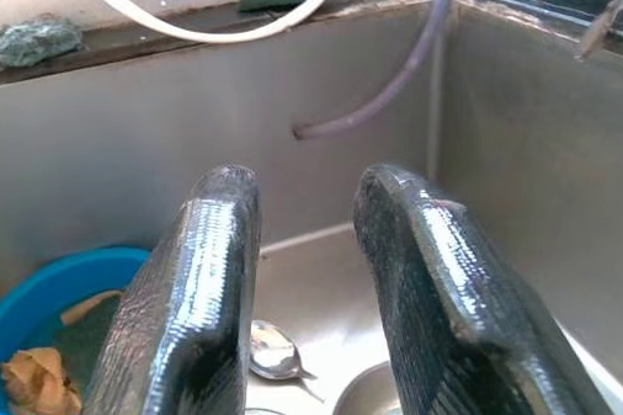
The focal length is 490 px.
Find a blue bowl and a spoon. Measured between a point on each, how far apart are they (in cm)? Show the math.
Blue bowl: pixel (36, 323), depth ≈ 40.7 cm
Spoon: pixel (273, 351), depth ≈ 38.0 cm
Offset in the image plane ≈ 19.9 cm
Depth offset = 40.7 − 38.0 = 2.7 cm
Distance = √(offset in the image plane² + depth offset²) = √(19.9² + 2.7²) = 20.1 cm
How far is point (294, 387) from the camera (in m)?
0.36
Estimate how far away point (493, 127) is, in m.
0.39
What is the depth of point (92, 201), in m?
0.42
